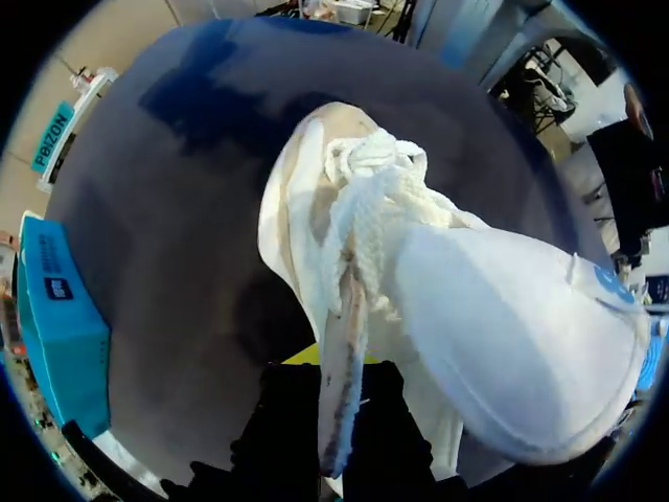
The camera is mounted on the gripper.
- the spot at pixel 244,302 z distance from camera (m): 0.197
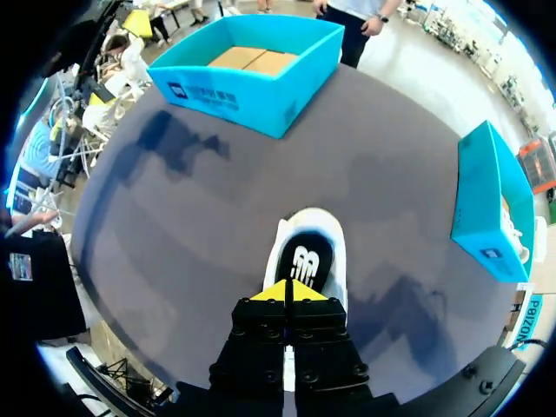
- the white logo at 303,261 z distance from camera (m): 0.198
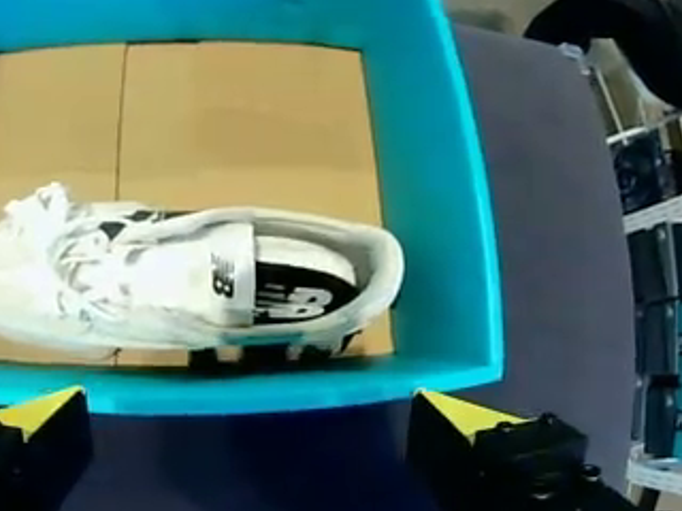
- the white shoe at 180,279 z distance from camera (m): 0.216
